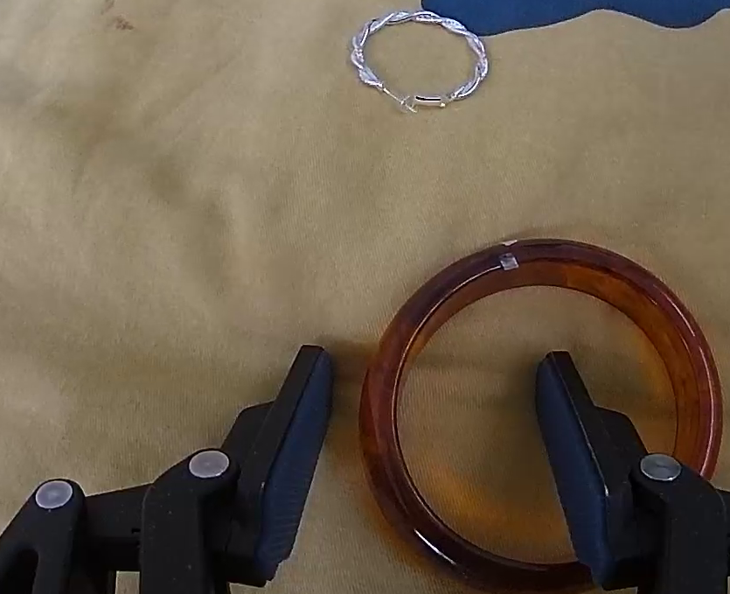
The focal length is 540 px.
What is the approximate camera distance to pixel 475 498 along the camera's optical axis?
0.099 m

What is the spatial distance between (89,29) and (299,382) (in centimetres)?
14.3

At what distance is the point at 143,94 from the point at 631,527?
153 millimetres

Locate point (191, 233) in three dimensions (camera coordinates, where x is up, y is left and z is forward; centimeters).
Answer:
(1.4, 4.0, 11.9)

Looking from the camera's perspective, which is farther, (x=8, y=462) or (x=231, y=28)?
(x=231, y=28)

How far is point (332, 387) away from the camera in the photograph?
0.350 ft

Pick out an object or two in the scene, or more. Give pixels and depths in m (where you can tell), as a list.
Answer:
- bedspread (72, 150): 0.129 m
- amber bangle (380, 413)

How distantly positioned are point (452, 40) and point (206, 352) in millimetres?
107

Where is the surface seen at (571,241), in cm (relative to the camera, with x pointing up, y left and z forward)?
(1.1, -4.3, 10.7)

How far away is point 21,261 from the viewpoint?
117mm

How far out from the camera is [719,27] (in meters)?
0.132

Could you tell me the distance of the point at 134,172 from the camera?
126mm

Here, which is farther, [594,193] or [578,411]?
[594,193]

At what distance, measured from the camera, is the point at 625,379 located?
103mm

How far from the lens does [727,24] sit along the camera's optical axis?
13.2 centimetres

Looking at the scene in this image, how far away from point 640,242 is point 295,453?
8.6cm

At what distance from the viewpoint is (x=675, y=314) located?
0.327 feet
